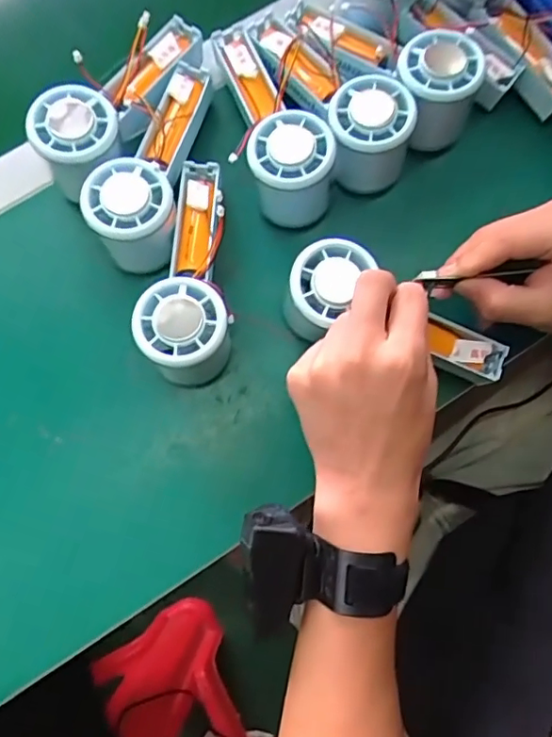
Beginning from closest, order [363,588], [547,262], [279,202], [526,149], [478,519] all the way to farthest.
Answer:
1. [363,588]
2. [547,262]
3. [279,202]
4. [526,149]
5. [478,519]

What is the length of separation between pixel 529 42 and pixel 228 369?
324 millimetres

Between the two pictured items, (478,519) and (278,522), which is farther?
(478,519)

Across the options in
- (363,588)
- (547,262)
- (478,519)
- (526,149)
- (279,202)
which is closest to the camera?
(363,588)

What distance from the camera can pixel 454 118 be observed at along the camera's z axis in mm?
397

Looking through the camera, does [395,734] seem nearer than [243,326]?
Yes

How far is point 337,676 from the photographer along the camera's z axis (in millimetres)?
315

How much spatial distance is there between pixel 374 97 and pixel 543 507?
34.5cm

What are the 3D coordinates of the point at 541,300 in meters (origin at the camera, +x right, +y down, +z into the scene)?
(0.162, -0.042, 0.345)

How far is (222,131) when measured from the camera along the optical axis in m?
0.454

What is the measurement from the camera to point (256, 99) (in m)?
0.409

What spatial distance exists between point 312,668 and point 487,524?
24.1 cm

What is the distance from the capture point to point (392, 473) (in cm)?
30.6

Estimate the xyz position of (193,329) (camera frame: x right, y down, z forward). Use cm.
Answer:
(-5.0, -2.4, 34.5)

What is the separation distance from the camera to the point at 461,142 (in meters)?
0.429

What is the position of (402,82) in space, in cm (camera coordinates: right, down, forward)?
(8.6, -19.3, 38.2)

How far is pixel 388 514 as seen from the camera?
0.309m

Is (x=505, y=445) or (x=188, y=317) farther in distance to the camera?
(x=505, y=445)

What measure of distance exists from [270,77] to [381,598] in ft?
1.186

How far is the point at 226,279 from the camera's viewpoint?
0.401 m

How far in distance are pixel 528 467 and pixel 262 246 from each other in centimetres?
32.8

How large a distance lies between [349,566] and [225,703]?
0.720 metres

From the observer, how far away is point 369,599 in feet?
0.989
